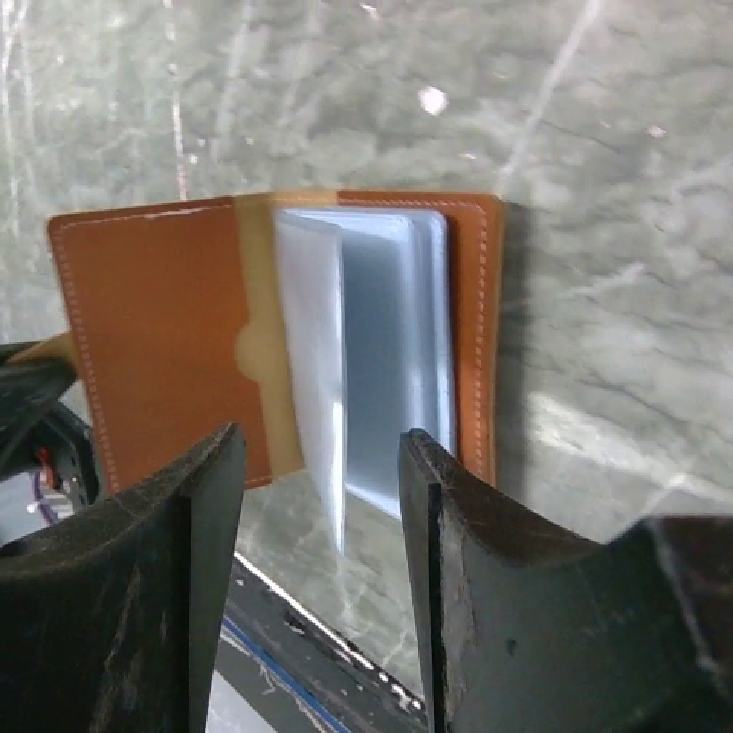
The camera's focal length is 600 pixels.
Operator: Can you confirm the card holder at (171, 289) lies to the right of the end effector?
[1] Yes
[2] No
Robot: 2
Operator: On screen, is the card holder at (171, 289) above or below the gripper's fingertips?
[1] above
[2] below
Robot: 1
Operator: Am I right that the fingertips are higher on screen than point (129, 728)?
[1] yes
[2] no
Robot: 1
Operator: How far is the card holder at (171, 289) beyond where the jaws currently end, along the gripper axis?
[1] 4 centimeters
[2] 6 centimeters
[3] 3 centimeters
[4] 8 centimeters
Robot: 2
